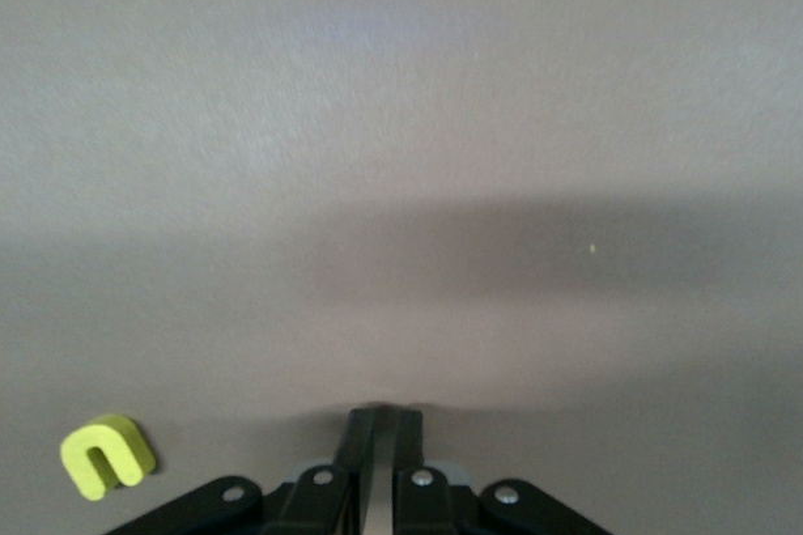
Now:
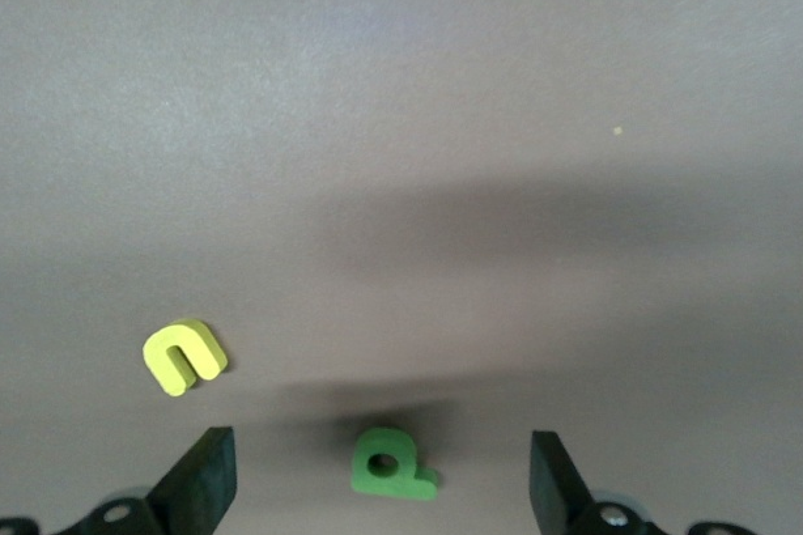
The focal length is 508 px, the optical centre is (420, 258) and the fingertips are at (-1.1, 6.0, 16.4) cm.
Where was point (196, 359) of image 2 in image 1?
[118, 462]
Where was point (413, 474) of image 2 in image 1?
out of view
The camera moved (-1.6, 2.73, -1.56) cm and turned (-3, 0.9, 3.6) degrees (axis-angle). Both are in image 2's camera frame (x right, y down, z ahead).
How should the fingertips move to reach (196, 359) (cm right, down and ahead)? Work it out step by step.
Same point in image 1: (118, 462)
Lens distortion: small
With the camera's turn undone = (118, 462) rotated by (3, -0.9, -3.6) degrees = (126, 452)
Shift in y = 452 - 359 = 93 px
Pixels from centre = 452 - 258 = 194 px
Depth = (focal length * move down - pixels from centre * move ahead) / shift = (508 * 2.73 - 194 * (-1.56)) / 93 = (1386.84 - (-302.64)) / 93 = 1689.48 / 93 = 18.2 cm
Right of the camera = (x - centre x) * depth / focal length = (196 - 420) * 18.2 / 508 = -8.0 cm
Down from the camera = (y - centre y) * depth / focal length = (359 - 258) * 18.2 / 508 = 3.6 cm
From the fingertips = (right, down, depth) - fingertips = (-8.0, 3.6, 18.2) - (-1.1, 6.0, 16.4) = (-6.9, -2.4, 1.8) cm
Between the fingers? no
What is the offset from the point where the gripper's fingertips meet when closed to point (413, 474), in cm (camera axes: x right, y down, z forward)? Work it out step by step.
Same point in image 1: out of view, so can't triangulate
Depth by eye: about 18.7 cm
Right of the camera = (x - centre x) * depth / focal length = (413 - 420) * 18.7 / 508 = -0.3 cm
Down from the camera = (y - centre y) * depth / focal length = (474 - 258) * 18.7 / 508 = 8.0 cm
From the fingertips = (right, down, depth) - fingertips = (-0.3, 8.0, 18.7) - (-1.1, 6.0, 16.4) = (0.8, 2.0, 2.3) cm
Between the fingers? no
